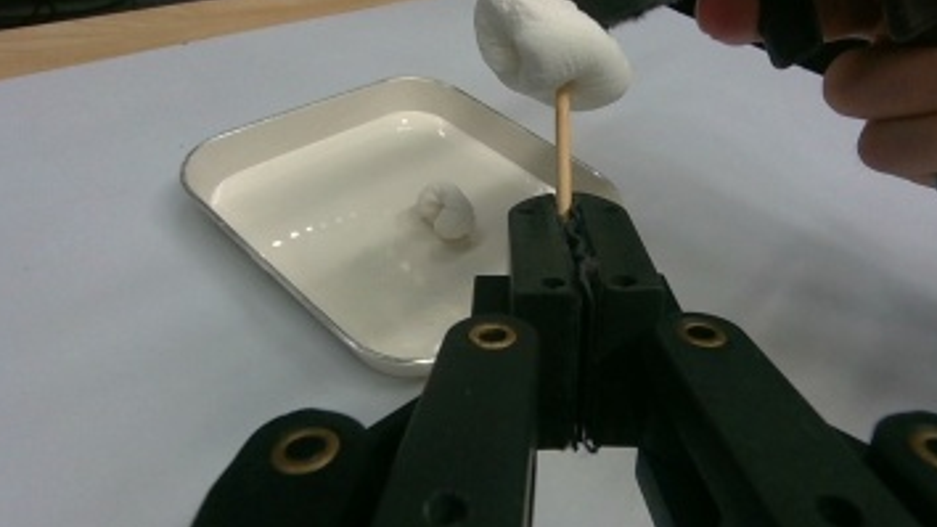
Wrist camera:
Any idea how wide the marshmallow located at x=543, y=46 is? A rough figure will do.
15 millimetres
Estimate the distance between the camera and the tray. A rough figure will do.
266 millimetres
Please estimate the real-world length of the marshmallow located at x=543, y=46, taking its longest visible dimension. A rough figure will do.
27 millimetres
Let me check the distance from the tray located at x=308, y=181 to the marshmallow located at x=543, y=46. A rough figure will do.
204 millimetres
